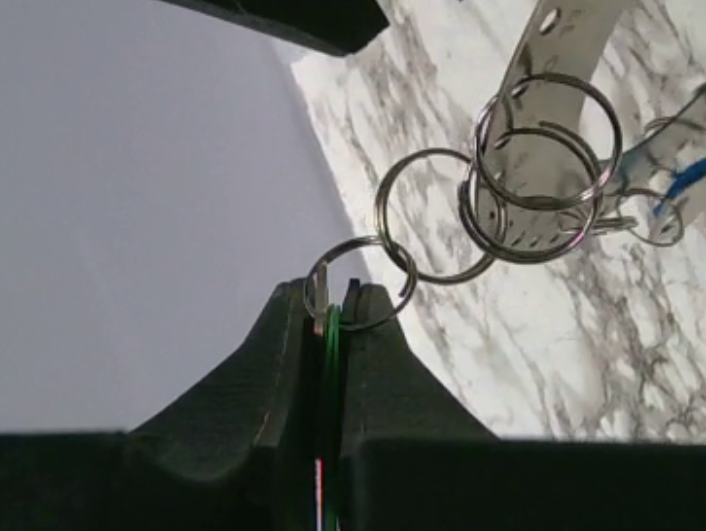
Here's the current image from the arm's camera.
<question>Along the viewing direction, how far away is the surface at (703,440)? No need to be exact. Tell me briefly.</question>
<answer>Maybe 45 cm.</answer>
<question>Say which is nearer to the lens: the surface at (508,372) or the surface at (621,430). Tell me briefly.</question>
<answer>The surface at (621,430).</answer>
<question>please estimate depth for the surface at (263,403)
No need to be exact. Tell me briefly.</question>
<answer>Somewhere near 9 cm.</answer>
